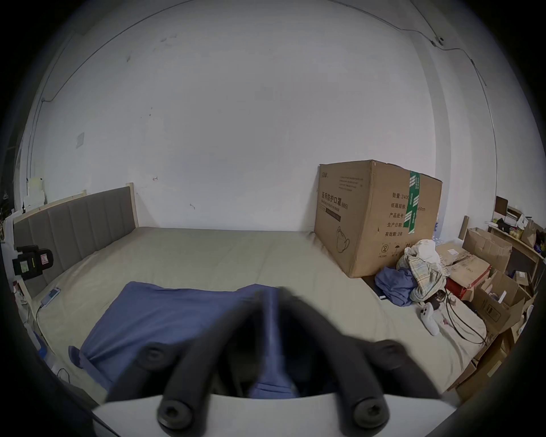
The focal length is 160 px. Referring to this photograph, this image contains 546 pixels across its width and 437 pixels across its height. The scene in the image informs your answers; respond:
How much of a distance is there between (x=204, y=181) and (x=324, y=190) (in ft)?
2.723

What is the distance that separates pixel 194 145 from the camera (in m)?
0.997

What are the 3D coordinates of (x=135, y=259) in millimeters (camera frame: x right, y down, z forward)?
(-714, 211, 625)

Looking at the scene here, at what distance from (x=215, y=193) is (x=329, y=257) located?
86.2cm

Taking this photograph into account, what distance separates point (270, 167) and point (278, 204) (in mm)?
272

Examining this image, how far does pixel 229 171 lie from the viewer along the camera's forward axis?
1069mm

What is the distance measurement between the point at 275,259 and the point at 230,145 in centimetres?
80.1

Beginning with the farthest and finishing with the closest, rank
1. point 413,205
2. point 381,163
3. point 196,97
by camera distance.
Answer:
point 196,97 > point 413,205 > point 381,163

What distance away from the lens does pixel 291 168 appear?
108.7 cm

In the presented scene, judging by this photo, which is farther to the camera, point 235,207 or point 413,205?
point 235,207

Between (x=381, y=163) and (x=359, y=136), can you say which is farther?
(x=359, y=136)

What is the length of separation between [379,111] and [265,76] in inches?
37.60

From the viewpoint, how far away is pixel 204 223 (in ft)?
3.793

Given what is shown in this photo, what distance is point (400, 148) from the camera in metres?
1.061

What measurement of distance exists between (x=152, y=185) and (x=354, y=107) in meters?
1.700

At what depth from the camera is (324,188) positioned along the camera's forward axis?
1009mm

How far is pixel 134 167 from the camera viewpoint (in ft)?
3.221

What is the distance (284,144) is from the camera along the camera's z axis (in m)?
1.036

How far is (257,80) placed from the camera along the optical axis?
88.1cm

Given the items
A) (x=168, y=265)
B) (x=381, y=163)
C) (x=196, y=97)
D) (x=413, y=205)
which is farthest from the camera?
(x=196, y=97)

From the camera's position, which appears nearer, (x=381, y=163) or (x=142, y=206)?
(x=381, y=163)

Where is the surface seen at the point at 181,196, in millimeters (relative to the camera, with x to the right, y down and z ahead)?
(-696, -169, 1089)

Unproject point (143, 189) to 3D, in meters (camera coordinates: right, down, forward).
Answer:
(-1.076, -0.241, 1.044)
